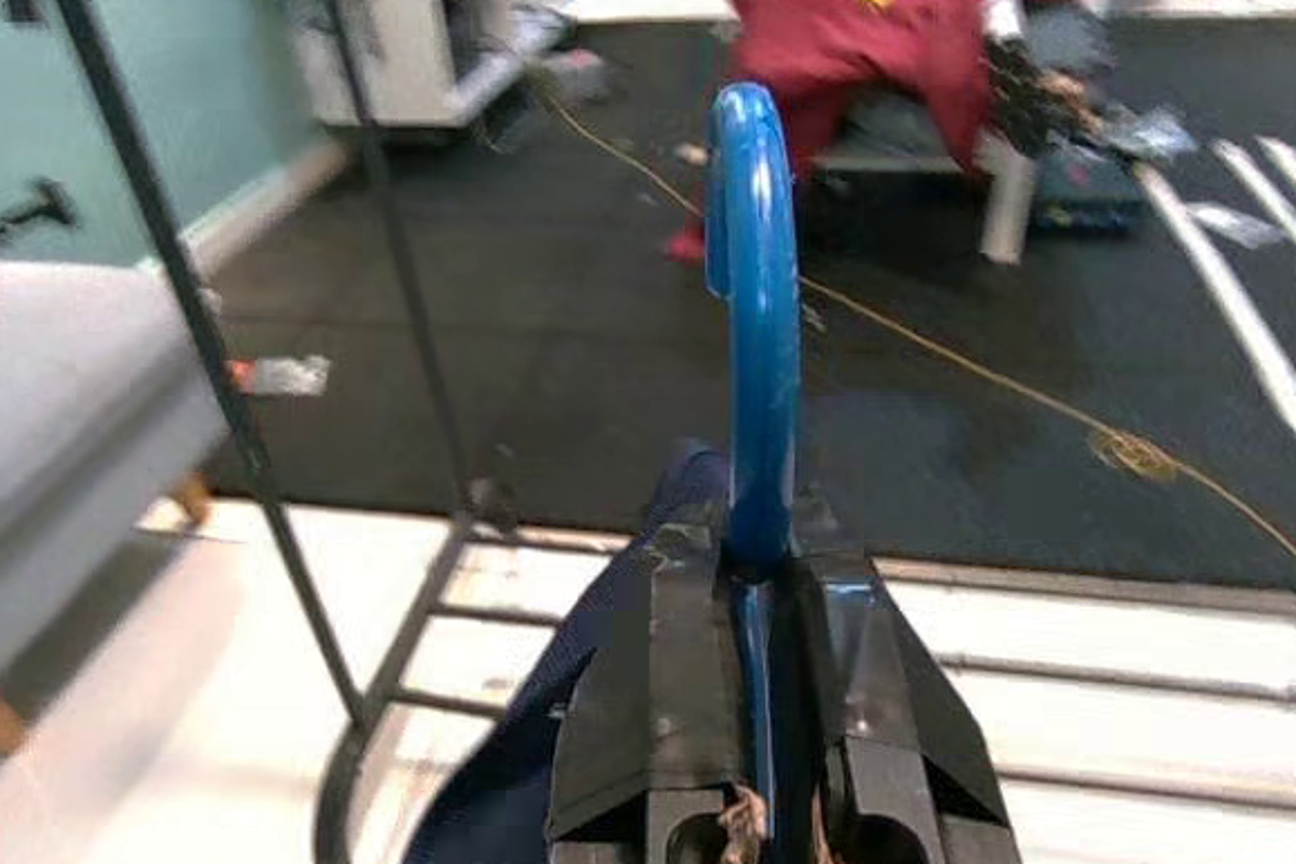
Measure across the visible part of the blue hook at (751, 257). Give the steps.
Physical size ≈ 4.6 cm
Edge pixels: (746, 83), (762, 571)
Size in the image = sqrt((762 - 746)^2 + (571 - 83)^2) = 488 px
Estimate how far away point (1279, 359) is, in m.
1.383
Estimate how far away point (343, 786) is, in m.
0.784
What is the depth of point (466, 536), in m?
1.012
